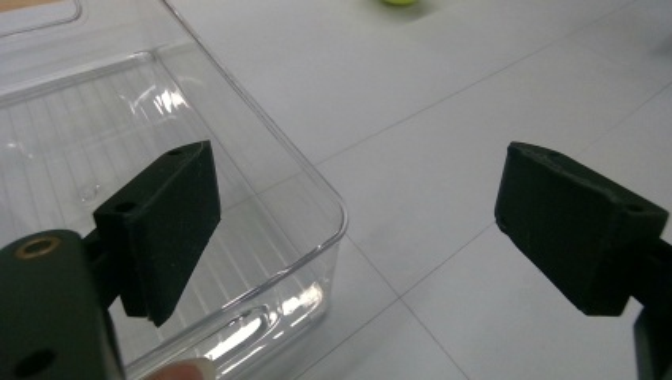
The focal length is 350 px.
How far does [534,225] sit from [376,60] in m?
0.232

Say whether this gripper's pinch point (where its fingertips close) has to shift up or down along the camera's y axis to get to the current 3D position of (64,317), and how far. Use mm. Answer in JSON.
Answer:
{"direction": "down", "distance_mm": 23}

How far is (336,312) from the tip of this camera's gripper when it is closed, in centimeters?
7.9

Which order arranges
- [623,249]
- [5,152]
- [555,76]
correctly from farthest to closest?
[555,76] → [5,152] → [623,249]

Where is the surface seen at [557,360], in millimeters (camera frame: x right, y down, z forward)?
(98, 76, 152)

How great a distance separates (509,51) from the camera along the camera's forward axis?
31.0 cm

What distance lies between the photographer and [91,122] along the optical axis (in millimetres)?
221

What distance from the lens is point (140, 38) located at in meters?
0.286

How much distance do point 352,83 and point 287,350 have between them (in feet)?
0.642

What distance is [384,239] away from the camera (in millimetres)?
183

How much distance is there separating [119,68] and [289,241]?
0.200m

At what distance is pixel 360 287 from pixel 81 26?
12.80 inches

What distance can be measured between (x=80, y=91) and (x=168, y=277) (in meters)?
0.236

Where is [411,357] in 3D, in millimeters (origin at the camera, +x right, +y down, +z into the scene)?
(33, 73, 149)

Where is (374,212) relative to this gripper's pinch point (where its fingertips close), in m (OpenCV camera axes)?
(0.017, 0.017, 0.086)

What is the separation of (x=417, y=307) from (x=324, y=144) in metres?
0.114

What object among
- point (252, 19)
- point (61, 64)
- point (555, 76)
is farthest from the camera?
point (252, 19)

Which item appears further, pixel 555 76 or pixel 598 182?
pixel 555 76

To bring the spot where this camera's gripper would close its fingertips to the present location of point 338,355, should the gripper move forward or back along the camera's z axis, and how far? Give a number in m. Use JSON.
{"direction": "forward", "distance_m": 0.039}

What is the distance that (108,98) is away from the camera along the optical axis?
0.236 metres

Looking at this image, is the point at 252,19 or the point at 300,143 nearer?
the point at 300,143

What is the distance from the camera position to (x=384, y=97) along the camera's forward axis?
0.257 metres

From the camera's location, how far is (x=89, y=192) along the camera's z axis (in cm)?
18.8

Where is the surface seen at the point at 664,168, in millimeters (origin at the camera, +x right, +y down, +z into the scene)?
(222, -15, 231)

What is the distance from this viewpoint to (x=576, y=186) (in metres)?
0.073

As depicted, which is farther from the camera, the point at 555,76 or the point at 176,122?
the point at 555,76

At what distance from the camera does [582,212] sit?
0.237 feet
